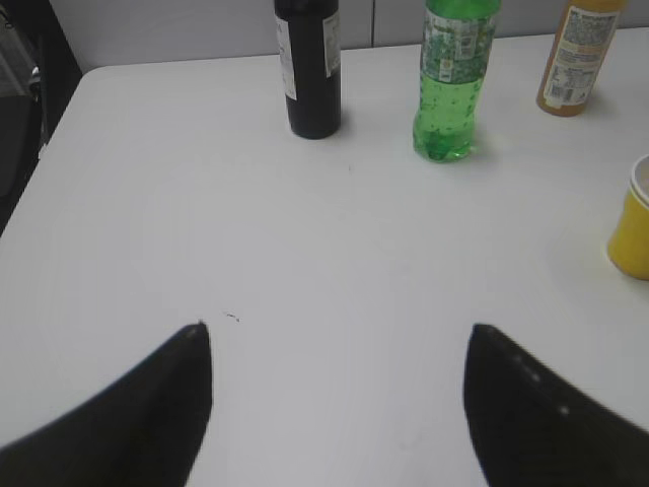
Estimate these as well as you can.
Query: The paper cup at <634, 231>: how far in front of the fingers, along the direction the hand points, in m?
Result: It's 0.238 m.
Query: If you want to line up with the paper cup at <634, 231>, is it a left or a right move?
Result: I'm going with right.
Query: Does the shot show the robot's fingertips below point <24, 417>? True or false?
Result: False.
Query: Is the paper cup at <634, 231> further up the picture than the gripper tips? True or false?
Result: True.
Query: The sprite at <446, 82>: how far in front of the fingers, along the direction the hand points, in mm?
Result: The sprite at <446, 82>: 342 mm.
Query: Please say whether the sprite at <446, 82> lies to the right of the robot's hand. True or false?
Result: True
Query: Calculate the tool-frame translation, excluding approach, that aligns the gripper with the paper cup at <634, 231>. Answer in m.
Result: Go 0.217 m right and 0.056 m down.
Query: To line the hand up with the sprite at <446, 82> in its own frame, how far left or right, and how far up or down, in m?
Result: Shift 0.097 m right and 0.040 m up.
